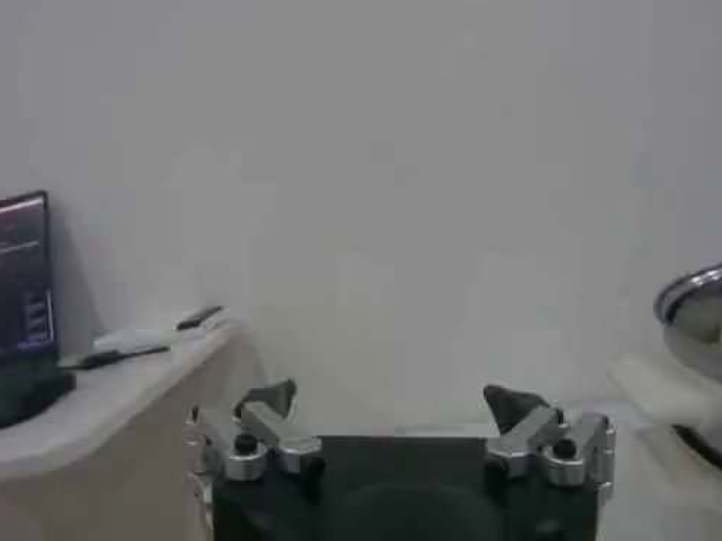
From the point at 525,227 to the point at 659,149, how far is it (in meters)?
0.19

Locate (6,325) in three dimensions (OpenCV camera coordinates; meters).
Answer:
(-0.516, 0.080, 0.713)

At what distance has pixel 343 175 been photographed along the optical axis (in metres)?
0.67

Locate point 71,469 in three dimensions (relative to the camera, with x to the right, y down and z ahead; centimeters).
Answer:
(-47.4, 32.7, 79.6)

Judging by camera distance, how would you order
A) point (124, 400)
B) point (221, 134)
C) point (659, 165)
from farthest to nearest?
1. point (221, 134)
2. point (659, 165)
3. point (124, 400)

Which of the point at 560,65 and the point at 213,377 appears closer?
the point at 560,65

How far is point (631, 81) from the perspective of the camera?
597 mm

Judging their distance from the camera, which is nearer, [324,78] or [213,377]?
[324,78]

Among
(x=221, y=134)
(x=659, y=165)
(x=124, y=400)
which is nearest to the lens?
(x=124, y=400)

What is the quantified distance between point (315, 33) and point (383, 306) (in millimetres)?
382

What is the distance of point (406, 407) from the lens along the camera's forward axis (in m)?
0.69

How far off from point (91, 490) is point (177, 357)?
16.15 inches

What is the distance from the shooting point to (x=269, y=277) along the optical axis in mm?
705

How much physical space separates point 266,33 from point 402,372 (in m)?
0.51

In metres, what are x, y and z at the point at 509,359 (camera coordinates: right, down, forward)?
(0.205, 0.123, 0.663)

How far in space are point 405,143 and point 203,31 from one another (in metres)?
0.32

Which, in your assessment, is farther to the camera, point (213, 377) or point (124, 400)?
point (213, 377)

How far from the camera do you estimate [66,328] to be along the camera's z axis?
761 millimetres

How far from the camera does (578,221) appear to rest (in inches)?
24.74

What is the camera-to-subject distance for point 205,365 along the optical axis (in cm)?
73.5

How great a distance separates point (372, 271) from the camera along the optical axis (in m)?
0.68

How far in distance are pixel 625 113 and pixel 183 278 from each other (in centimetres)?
64.5

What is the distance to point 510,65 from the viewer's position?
24.36 inches
